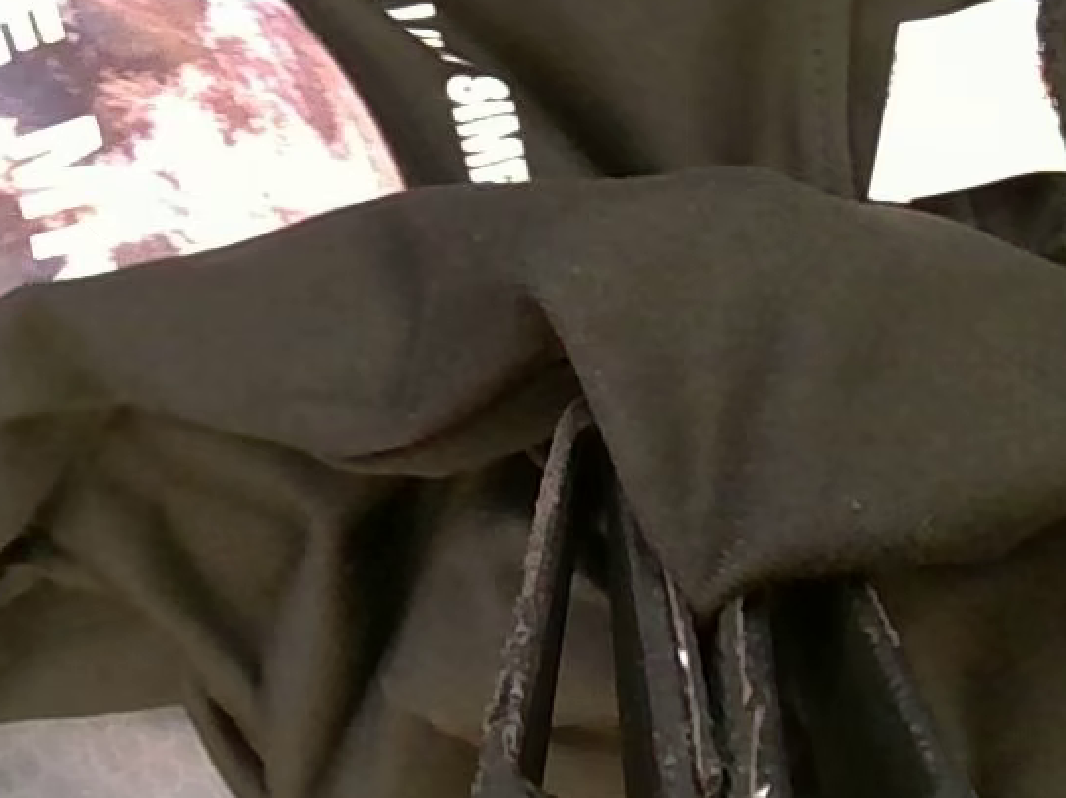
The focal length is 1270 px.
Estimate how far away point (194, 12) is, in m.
0.206
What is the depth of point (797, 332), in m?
0.123
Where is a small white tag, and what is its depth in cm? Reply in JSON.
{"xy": [974, 134], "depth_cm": 17.0}
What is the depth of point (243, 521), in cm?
18.2
